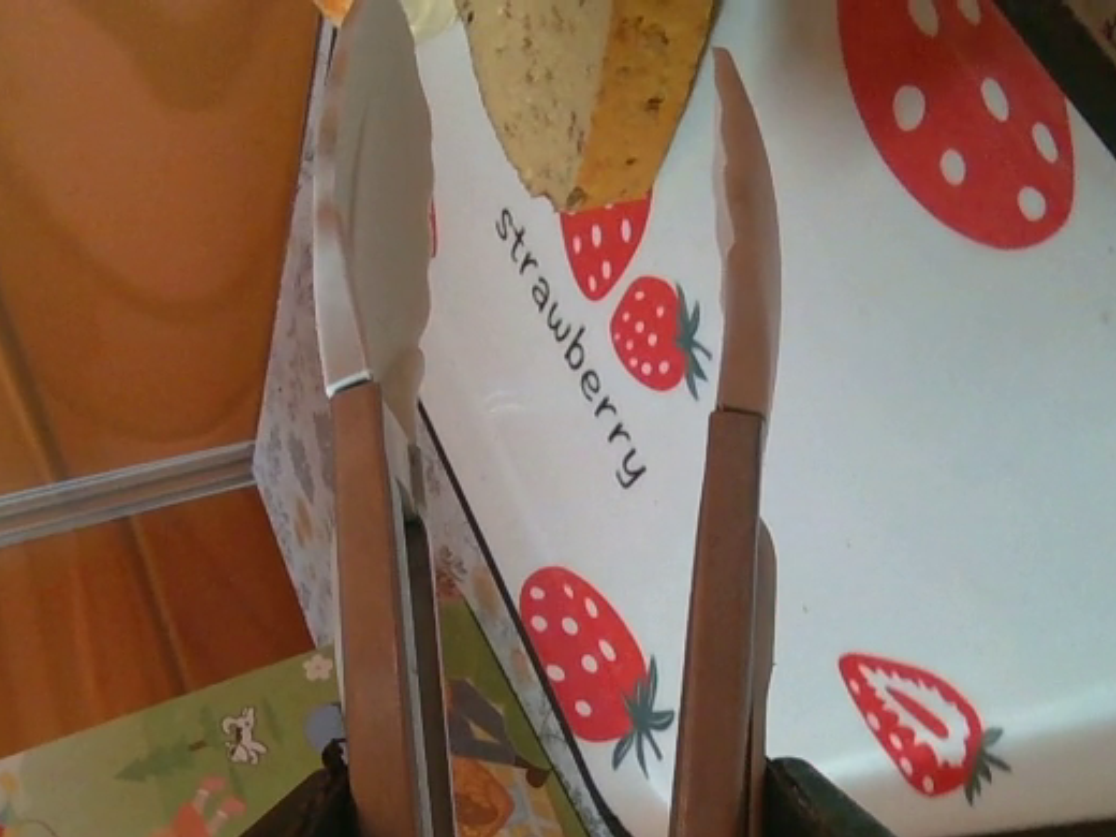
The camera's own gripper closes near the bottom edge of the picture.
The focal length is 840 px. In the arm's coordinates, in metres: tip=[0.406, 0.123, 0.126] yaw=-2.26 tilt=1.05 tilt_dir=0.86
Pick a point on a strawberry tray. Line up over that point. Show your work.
Strawberry tray: pixel (994, 494)
Going straight down, the gripper lands at: (1100, 562)
Offset right in the picture ≈ -0.021 m
Offset up in the picture ≈ 0.005 m
Picture right, in the arm's axes = (cos(yaw), sin(yaw)) = (cos(-2.26), sin(-2.26)) = (-0.636, -0.772)
Picture up, in the arm's axes = (-sin(yaw), cos(yaw)) = (0.772, -0.636)
Move = offset right · picture right + offset up · picture up = -0.021 · (-0.636, -0.772) + 0.005 · (0.772, -0.636) = (0.017, 0.013) m
Goal = tip + move = (0.406, 0.123) + (0.017, 0.013) = (0.423, 0.136) m
Length of the move = √(0.017² + 0.013²) = 0.021 m
Lined up before moving (within 0.02 m)? 0.021 ≥ 0.02, so no
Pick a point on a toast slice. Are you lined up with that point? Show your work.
Toast slice: pixel (584, 80)
Going straight down, the gripper lands at: (1100, 562)
Offset right in the picture ≈ -0.117 m
Offset up in the picture ≈ 0.079 m
Picture right, in the arm's axes = (cos(yaw), sin(yaw)) = (cos(-2.26), sin(-2.26)) = (-0.636, -0.772)
Picture up, in the arm's axes = (-sin(yaw), cos(yaw)) = (0.772, -0.636)
Move = offset right · picture right + offset up · picture up = -0.117 · (-0.636, -0.772) + 0.079 · (0.772, -0.636) = (0.135, 0.040) m
Goal = tip + move = (0.406, 0.123) + (0.135, 0.040) = (0.541, 0.163) m
Length of the move = √(0.135² + 0.040²) = 0.141 m
Lined up (within 0.02 m)? 0.141 ≥ 0.02, so no
